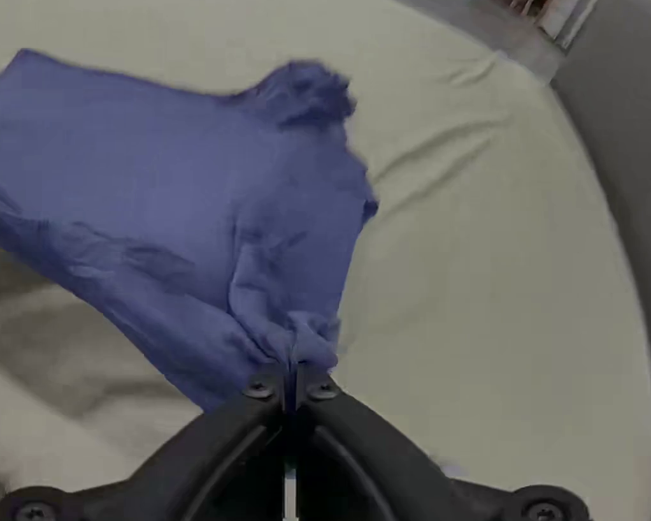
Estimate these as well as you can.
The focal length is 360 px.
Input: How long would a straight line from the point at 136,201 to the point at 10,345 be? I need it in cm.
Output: around 18.1 cm
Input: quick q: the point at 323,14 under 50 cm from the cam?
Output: no
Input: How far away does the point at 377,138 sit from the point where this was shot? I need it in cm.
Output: around 52.0 cm
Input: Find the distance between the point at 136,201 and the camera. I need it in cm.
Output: around 30.8 cm
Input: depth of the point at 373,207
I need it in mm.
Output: around 433 mm
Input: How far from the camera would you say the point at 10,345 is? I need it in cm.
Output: around 22.6 cm
